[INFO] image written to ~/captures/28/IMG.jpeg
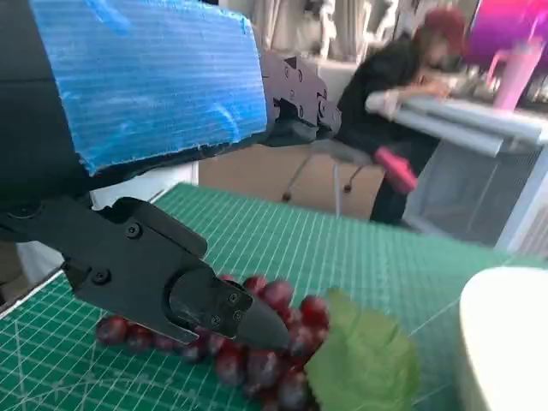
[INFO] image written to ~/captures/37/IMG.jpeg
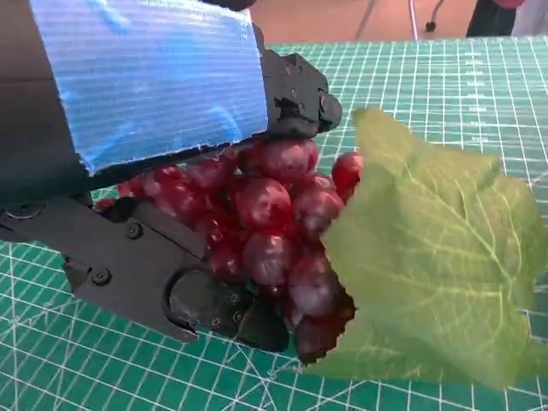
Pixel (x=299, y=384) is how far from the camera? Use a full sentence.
The estimated depth of pixel (x=299, y=384) from the camera is 12 cm.
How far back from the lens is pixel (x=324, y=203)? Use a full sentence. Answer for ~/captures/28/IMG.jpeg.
The z-distance from the camera to pixel (x=324, y=203) is 215 cm.
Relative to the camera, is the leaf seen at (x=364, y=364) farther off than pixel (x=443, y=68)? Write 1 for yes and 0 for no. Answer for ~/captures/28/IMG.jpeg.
0
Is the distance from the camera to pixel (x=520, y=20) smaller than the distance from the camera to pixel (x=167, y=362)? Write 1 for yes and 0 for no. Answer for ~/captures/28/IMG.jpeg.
0
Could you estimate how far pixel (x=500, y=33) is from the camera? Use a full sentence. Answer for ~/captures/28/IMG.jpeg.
From where the picture was taken, pixel (x=500, y=33) is about 155 cm away.
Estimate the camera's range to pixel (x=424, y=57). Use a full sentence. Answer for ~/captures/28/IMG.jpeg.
From the lens, pixel (x=424, y=57) is about 168 cm away.
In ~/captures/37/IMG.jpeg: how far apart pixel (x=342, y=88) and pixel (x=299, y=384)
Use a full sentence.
Taking depth into account, pixel (x=342, y=88) and pixel (x=299, y=384) are 21 cm apart.
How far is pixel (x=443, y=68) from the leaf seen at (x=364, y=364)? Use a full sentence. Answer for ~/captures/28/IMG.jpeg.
The 3D distance between pixel (x=443, y=68) and the leaf seen at (x=364, y=364) comes to 191 cm.
